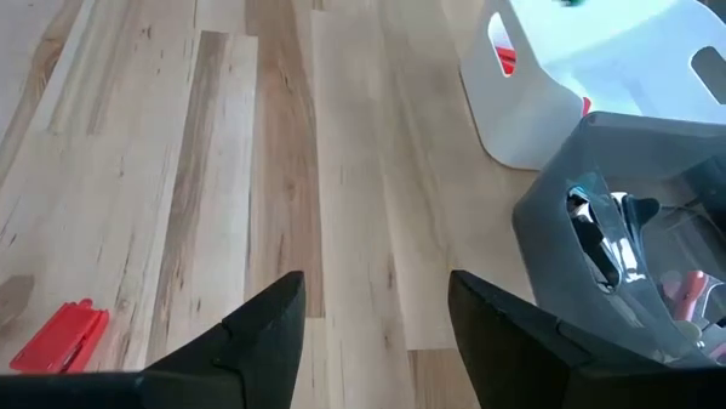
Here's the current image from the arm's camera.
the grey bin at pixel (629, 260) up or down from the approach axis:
down
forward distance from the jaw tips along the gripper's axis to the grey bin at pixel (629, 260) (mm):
64
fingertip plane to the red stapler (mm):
41
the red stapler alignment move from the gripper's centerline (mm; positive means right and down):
-132, 49
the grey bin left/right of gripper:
right
